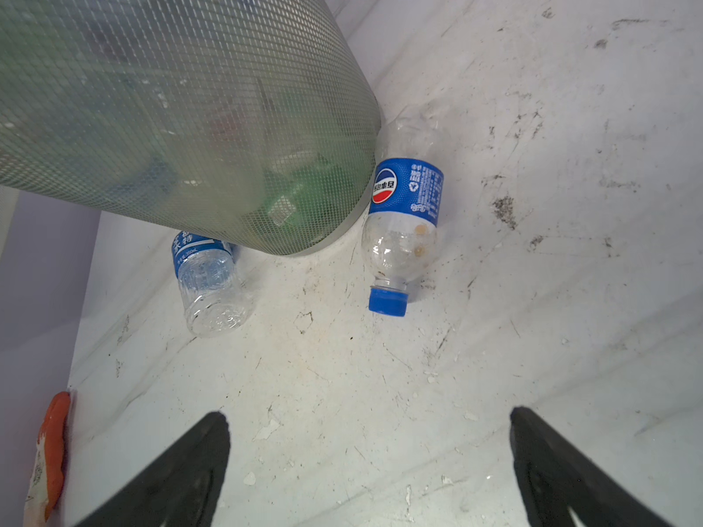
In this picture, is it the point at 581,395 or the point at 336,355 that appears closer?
the point at 581,395

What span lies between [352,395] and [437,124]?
0.251 m

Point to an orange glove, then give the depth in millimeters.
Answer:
[50, 456], 497 millimeters

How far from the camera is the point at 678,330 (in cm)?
16.9

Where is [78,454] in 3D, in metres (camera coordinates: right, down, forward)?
(-0.429, 0.282, 0.497)

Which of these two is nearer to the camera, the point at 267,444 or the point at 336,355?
the point at 336,355

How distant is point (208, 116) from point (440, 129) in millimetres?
203

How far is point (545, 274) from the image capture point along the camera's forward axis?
209mm

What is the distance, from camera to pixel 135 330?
487 millimetres

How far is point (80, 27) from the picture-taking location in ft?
0.377

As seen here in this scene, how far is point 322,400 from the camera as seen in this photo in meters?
0.285

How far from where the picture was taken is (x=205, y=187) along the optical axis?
0.198 m

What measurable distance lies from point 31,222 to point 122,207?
23.17 inches

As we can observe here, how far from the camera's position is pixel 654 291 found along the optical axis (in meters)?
0.177

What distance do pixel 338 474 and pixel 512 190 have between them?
0.878 feet

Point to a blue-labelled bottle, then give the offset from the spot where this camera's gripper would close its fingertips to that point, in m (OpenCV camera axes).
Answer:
[206, 278], offset (-0.160, -0.033, 0.235)

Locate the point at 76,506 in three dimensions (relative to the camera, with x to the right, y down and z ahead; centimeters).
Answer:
(-40.7, 33.8, 47.0)

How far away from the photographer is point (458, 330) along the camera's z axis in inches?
9.20

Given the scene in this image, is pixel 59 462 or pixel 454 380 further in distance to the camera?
pixel 59 462
